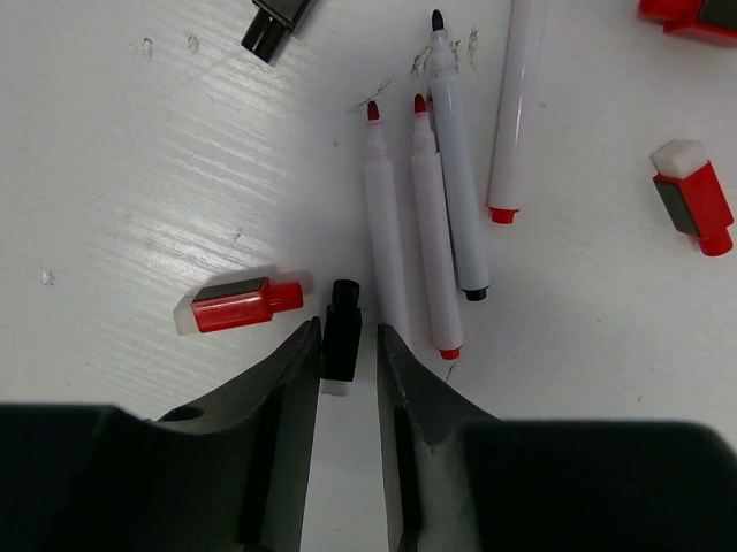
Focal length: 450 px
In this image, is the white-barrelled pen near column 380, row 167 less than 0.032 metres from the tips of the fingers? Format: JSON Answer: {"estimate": false}
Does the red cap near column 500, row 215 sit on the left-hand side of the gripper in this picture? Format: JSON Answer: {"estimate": false}
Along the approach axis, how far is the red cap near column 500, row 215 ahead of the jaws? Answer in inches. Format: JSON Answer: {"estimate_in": 1.0}
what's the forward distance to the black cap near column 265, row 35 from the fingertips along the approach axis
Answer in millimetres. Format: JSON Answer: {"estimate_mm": 45}
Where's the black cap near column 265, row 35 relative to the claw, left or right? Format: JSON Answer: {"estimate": "left"}
